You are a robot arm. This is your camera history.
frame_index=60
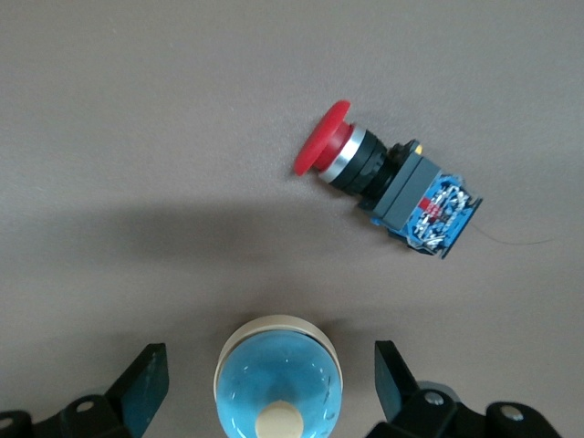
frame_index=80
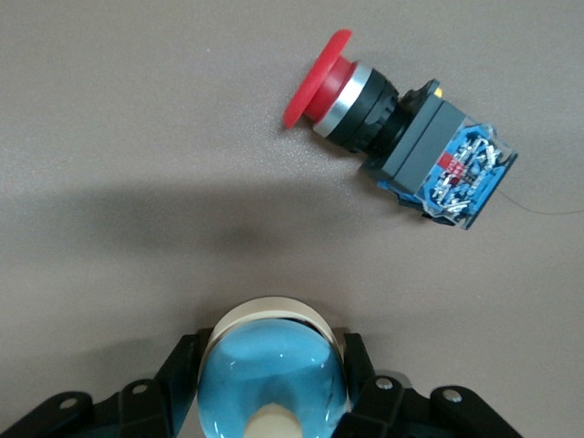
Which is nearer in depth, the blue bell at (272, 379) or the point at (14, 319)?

Of the blue bell at (272, 379) and the point at (14, 319), the shallower in depth is the blue bell at (272, 379).

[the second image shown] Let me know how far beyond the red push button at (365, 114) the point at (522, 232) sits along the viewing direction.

The point at (522, 232) is more remote from the camera than the red push button at (365, 114) by 3.8 cm.

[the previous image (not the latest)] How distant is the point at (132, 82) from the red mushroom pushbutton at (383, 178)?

A string stretched from the red mushroom pushbutton at (383, 178) to the point at (132, 82) would measure 12.5 cm.

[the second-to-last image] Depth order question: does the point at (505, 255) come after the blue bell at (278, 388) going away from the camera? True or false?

True.

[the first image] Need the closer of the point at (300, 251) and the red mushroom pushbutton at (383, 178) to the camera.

Looking at the point at (300, 251) and the red mushroom pushbutton at (383, 178), the camera sits closer to the red mushroom pushbutton at (383, 178).

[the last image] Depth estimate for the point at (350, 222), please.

The distance between the lens and the point at (350, 222) is 14.9 cm.

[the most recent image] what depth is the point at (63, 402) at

The estimated depth of the point at (63, 402) from the camera is 10.2 cm.

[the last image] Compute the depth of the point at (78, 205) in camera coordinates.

The estimated depth of the point at (78, 205) from the camera is 14.3 cm.

